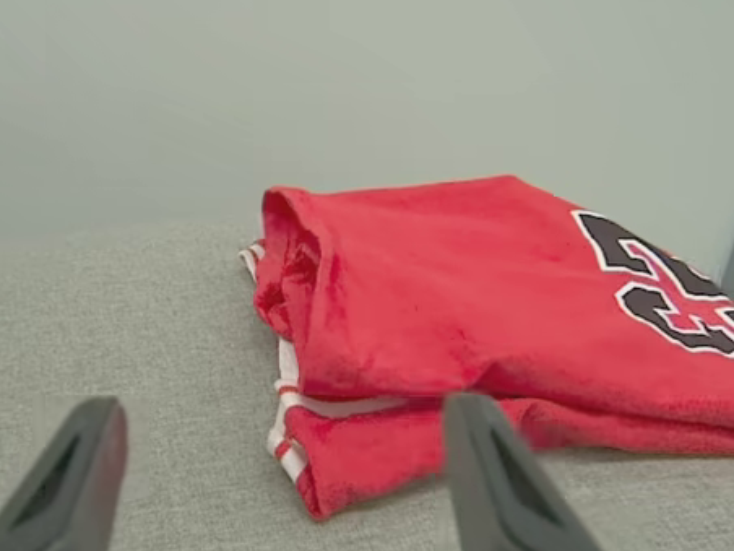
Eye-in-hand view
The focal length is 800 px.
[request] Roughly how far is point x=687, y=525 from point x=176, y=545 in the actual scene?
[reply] 16.0cm or so.
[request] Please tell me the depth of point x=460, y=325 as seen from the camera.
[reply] It's 28.3cm away.
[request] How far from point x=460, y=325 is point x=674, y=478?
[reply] They're about 8.8cm apart.
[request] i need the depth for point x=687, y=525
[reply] 26.1cm.
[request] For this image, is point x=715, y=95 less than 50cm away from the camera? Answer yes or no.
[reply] no
